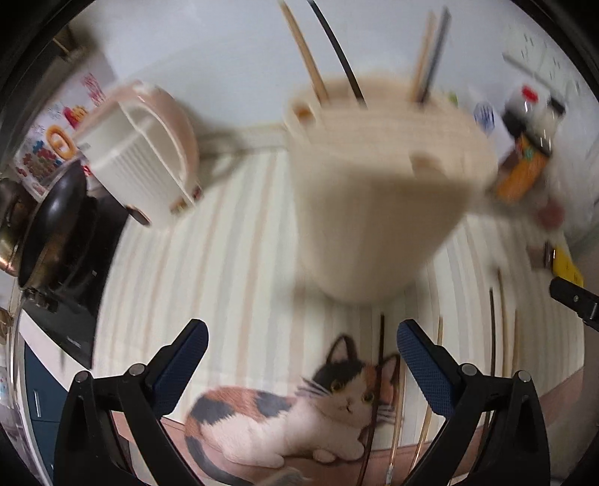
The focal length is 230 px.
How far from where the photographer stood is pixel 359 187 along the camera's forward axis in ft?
0.340

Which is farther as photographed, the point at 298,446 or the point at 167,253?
the point at 167,253

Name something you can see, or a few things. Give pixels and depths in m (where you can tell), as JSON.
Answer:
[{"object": "beige utensil holder", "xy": [374, 194], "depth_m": 0.104}, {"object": "black pan", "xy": [49, 232]}, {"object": "cat-print mat", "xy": [259, 411], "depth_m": 0.224}]

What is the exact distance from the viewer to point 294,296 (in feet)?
0.935

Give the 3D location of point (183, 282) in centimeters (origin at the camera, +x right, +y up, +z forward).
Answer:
(-17.3, -4.2, 30.7)

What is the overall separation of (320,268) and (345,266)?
4.2cm

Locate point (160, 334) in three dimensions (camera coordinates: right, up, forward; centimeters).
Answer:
(-20.4, -11.7, 27.5)

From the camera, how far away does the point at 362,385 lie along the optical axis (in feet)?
0.750

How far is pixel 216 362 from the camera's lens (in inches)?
10.02

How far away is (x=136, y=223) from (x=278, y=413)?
42.0 centimetres

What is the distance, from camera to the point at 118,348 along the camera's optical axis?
10.42 inches

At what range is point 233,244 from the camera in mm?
326

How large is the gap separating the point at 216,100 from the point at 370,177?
367 millimetres

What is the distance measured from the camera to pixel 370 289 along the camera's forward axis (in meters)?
0.216

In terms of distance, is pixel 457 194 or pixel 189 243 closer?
pixel 457 194

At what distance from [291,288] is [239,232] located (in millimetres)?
118

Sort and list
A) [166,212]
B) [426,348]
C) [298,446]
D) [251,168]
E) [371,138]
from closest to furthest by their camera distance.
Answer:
1. [426,348]
2. [371,138]
3. [298,446]
4. [166,212]
5. [251,168]

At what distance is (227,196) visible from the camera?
1.212ft
